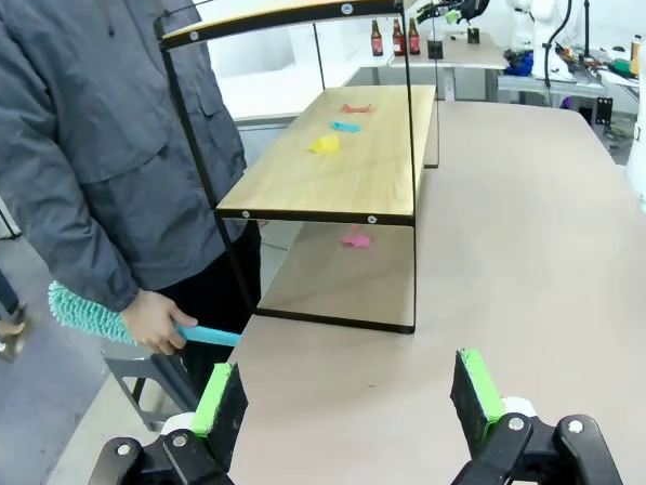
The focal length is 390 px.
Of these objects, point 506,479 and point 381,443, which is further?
point 381,443

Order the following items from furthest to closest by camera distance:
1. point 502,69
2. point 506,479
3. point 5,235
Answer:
point 5,235 > point 502,69 > point 506,479

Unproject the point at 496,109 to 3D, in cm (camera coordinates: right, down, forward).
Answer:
(45.8, -35.3, 93.5)

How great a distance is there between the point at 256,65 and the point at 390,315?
219.1 cm

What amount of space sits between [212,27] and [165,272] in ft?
1.457

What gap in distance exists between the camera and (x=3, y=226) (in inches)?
96.18

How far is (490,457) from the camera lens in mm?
76

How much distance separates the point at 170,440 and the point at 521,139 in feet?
2.921

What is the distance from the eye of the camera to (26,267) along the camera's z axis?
218.3 centimetres

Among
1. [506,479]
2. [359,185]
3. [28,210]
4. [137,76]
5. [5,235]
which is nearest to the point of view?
[506,479]

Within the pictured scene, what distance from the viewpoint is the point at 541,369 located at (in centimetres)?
35.8

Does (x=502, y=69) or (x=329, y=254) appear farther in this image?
(x=502, y=69)

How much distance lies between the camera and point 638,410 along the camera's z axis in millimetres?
284

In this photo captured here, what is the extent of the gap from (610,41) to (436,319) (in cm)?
394.7

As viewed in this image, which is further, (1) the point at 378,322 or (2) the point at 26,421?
(2) the point at 26,421

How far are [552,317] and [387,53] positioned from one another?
214.7 cm

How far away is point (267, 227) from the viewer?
2203 millimetres

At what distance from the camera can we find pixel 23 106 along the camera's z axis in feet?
1.247

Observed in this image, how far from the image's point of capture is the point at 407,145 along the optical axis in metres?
0.442

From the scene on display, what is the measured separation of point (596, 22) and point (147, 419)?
4.388 m

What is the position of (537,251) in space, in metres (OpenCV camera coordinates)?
(0.302, 0.012, 0.499)

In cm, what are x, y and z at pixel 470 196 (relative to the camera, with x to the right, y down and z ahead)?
(24.8, -7.8, 63.0)

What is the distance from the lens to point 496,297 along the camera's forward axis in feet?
1.477
